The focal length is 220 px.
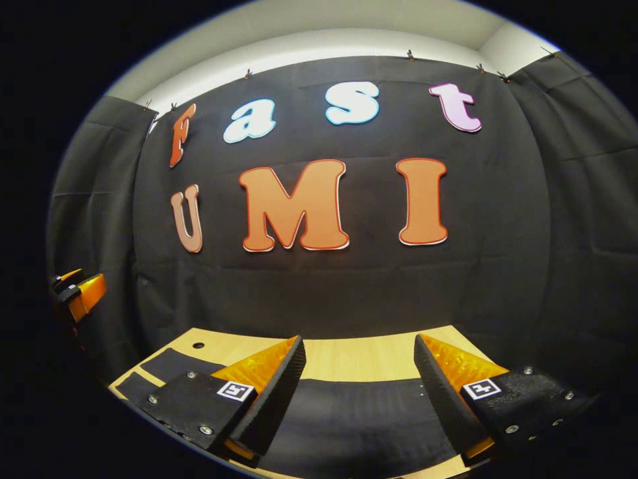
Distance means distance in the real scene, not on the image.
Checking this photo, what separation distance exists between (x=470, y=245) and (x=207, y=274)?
3.152 feet

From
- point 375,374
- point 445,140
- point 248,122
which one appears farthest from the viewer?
point 248,122

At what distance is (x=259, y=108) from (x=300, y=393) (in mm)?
1024

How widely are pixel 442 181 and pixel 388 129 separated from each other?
0.257m

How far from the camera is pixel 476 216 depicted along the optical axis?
21.53 inches

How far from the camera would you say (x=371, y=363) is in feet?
1.653

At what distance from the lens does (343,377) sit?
455mm

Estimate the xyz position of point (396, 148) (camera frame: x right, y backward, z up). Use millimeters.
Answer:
(224, -567, 321)

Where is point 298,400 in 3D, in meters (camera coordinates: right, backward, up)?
(-0.070, -0.351, -0.408)

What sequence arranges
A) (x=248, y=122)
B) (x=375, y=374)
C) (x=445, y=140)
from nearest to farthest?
1. (x=375, y=374)
2. (x=445, y=140)
3. (x=248, y=122)

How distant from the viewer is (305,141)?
61.8cm

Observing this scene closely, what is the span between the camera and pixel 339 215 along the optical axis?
2.000ft

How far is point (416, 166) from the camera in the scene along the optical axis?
21.84 inches

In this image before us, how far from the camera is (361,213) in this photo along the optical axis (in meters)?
0.601

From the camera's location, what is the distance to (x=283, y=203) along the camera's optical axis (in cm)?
63.3

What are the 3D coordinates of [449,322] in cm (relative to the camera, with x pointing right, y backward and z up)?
(46.1, -61.3, -34.7)

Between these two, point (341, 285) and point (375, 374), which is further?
point (341, 285)

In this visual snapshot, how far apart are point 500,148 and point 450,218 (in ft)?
1.325

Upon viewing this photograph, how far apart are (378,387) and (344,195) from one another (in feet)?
1.937

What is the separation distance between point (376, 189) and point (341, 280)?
0.324m

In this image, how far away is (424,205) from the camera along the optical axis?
1.859 feet

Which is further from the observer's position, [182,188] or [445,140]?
[182,188]

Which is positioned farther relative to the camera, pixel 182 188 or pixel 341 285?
pixel 182 188
